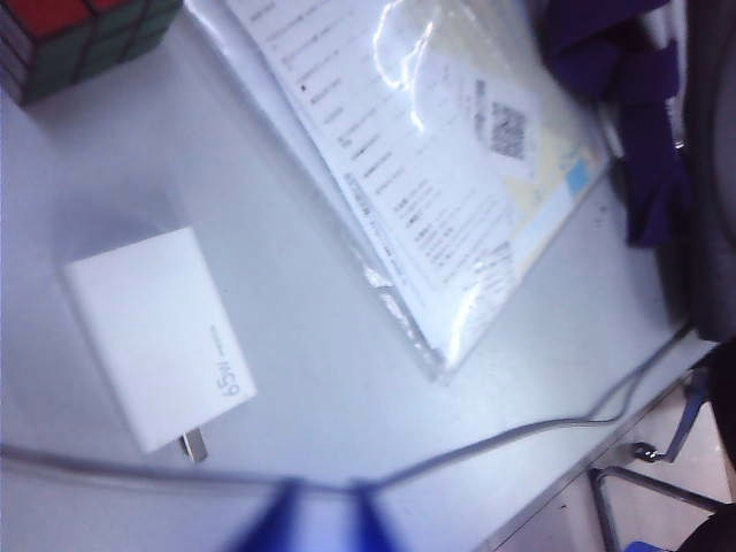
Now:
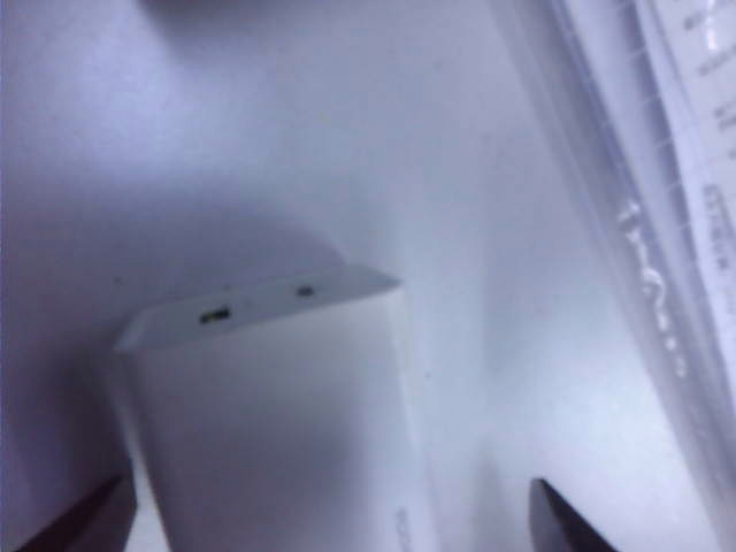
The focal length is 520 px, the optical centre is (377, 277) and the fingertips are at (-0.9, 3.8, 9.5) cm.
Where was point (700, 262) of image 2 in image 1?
[354, 211]
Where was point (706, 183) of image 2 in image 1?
[345, 173]
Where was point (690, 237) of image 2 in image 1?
[345, 199]
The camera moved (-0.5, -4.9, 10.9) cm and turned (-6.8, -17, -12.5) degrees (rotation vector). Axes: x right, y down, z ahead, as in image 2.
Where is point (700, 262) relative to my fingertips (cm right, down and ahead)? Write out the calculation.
In image 1: (354, 211)
Lens distortion: small
Corrected for the turn = (354, 211) rotated by (6.8, 17, 12.5) degrees = (535, 157)
Disparity in x = 535 − 700 = -165 px
Pixels from centre = 535 − 377 = 158 px
Depth = (focal length × move right − pixels from centre × move ahead) ÷ disparity = (520 × (-0.5) − 158 × 10.9) ÷ (-165) = (-260 − 1722.2) ÷ (-165) = -1982.2 ÷ (-165) = 12.0 cm
Right of the camera = (x − centre x) × depth ÷ focal length = (700 − 377) × 12.0 ÷ 520 = 7.5 cm
Down from the camera = (y − centre y) × depth ÷ focal length = (262 − 277) × 12.0 ÷ 520 = -0.3 cm
Offset = (right, down, depth) − fingertips = (7.5, -0.3, 12.0) − (-0.9, 3.8, 9.5) = (8.4, -4.1, 2.5) cm
If I closed now, would that point be between the fingertips? no
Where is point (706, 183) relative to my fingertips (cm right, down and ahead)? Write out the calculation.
In image 1: (345, 173)
Lens distortion: small
Corrected for the turn = (345, 173) rotated by (6.8, 17, 12.5) degrees = (534, 115)
Disparity in x = 534 − 706 = -172 px
Pixels from centre = 534 − 377 = 157 px
Depth = (focal length × move right − pixels from centre × move ahead) ÷ disparity = (520 × (-0.5) − 157 × 10.9) ÷ (-172) = (-260 − 1711.3) ÷ (-172) = -1971.3 ÷ (-172) = 11.5 cm
Right of the camera = (x − centre x) × depth ÷ focal length = (706 − 377) × 11.5 ÷ 520 = 7.3 cm
Down from the camera = (y − centre y) × depth ÷ focal length = (183 − 277) × 11.5 ÷ 520 = -2.1 cm
Offset = (right, down, depth) − fingertips = (7.3, -2.1, 11.5) − (-0.9, 3.8, 9.5) = (8.2, -5.9, 2.0) cm
If I closed now, would that point be between the fingertips? no
